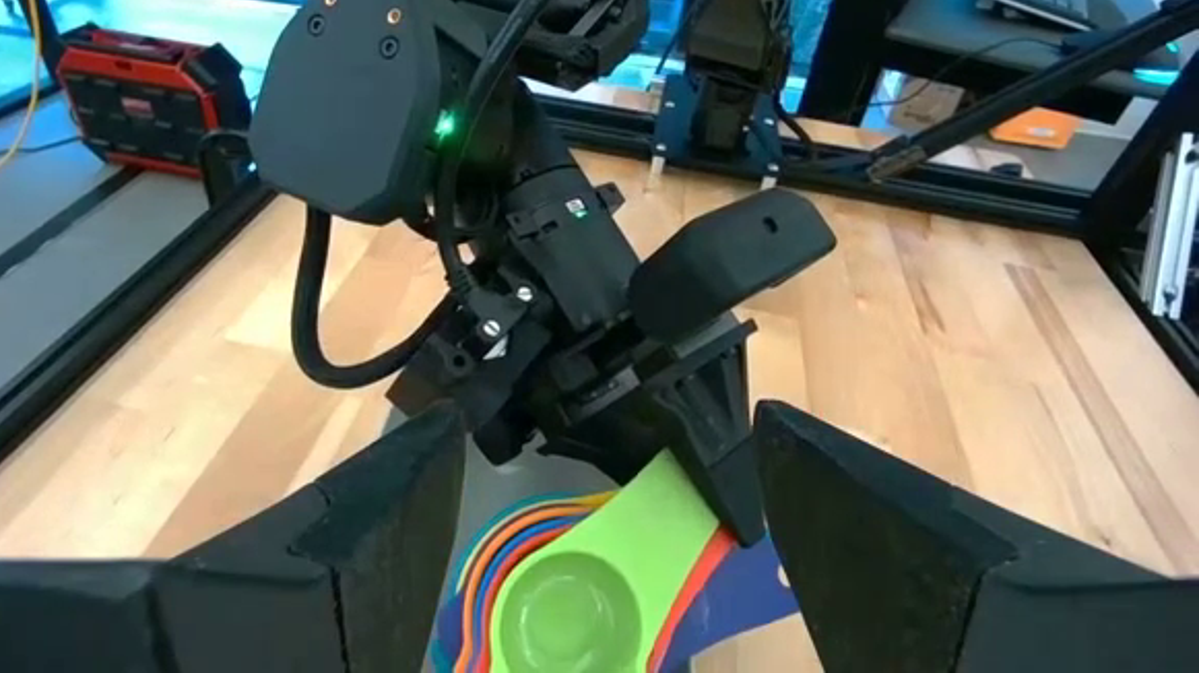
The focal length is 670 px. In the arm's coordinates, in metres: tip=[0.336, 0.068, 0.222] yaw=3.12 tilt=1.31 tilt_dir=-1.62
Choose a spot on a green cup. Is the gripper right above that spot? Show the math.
Green cup: pixel (570, 601)
Spot straight below the gripper: below the picture
Gap right in the picture ≈ 0.013 m
Gap up in the picture ≈ 0.051 m
Picture right, in the arm's axes = (cos(yaw), sin(yaw)) = (cos(3.12), sin(3.12)) = (-1.000, 0.022)
Picture up, in the arm's axes = (-sin(yaw), cos(yaw)) = (-0.022, -1.000)
Move = gap right * picture right + gap up * picture up = 0.013 * (-1.000, 0.022) + 0.051 * (-0.022, -1.000) = (-0.014, -0.051) m
Target = tip + move = (0.336, 0.068) + (-0.014, -0.051) = (0.322, 0.017) m
Distance to move = sqrt((-0.014)^2 + (-0.051)^2) = 0.053 m
Lined up (within 0.02 m)? 0.053 >= 0.02, so no
